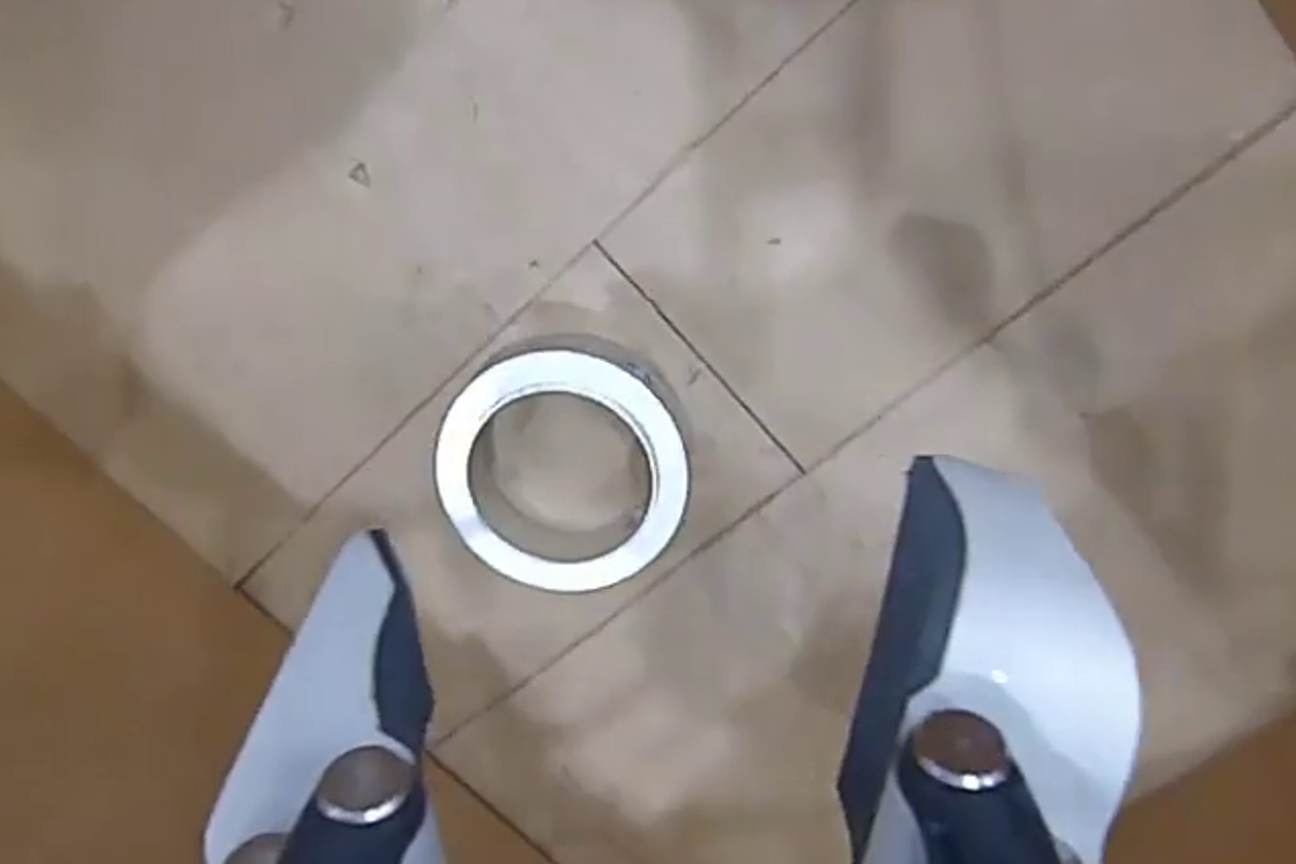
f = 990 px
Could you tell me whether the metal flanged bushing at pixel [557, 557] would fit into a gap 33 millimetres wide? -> Nope
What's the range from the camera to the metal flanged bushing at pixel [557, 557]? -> About 207 millimetres
